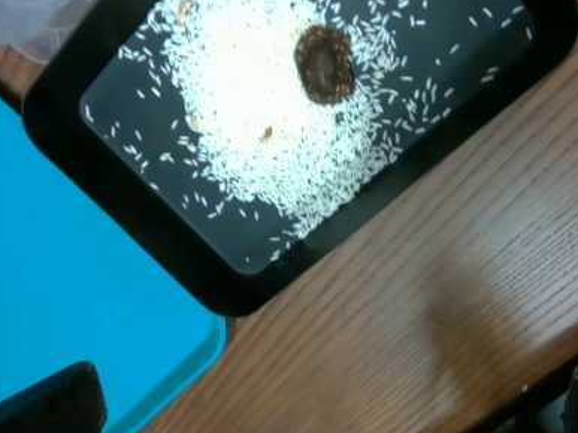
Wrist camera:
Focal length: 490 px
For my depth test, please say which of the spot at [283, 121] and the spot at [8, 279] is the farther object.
It would be the spot at [8, 279].

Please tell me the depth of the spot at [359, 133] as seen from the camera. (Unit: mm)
Somewhere near 300 millimetres.

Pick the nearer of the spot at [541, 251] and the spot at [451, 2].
I'd say the spot at [451, 2].

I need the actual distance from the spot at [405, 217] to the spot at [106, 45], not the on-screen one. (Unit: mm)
Just about 214 millimetres.

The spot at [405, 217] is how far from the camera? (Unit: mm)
Approximately 317 millimetres.

